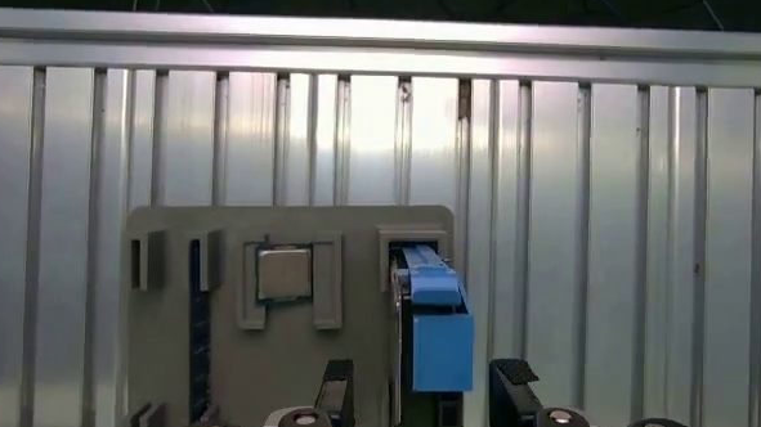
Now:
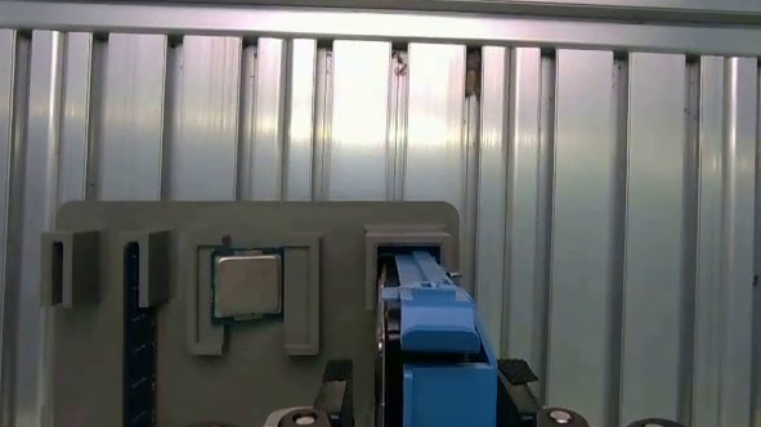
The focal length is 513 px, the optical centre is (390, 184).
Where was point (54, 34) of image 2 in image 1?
[125, 71]
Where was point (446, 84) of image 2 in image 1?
[442, 110]
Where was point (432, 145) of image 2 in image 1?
[431, 160]
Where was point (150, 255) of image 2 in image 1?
[208, 250]
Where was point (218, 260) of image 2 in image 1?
[261, 253]
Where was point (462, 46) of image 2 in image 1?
[456, 79]
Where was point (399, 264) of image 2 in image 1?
[407, 254]
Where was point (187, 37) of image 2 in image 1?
[232, 73]
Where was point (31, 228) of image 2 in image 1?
[107, 228]
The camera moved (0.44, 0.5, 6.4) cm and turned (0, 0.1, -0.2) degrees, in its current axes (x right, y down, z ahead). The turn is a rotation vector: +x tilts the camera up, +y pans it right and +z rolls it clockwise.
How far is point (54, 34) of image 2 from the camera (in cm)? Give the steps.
Same point in image 1: (125, 71)
Lens distortion: small
With the camera's turn undone = (125, 71) rotated by (0, -0.1, 0.2) degrees = (124, 70)
Disparity in x = 124 - 54 = 70 px
Pixels from centre = 124 - 390 = -266 px
Depth = (focal length × move right - pixels from centre × move ahead) / disparity = (513 × 0.44 - (-266) × 6.4) / 70 = (225.72 - (-1702.4)) / 70 = 1928.12 / 70 = 27.5 cm
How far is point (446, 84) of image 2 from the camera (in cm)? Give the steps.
Same point in image 1: (442, 110)
Lens distortion: small
With the camera's turn undone = (442, 110) rotated by (0, -0.1, 0.2) degrees = (441, 110)
Disparity in y = 110 - 84 = 26 px
Pixels from centre = 110 - 184 = -74 px
Depth = (focal length × move down - pixels from centre × move ahead) / disparity = (513 × 0.5 - (-74) × 6.4) / 26 = (256.5 - (-473.6)) / 26 = 730.1 / 26 = 28.1 cm
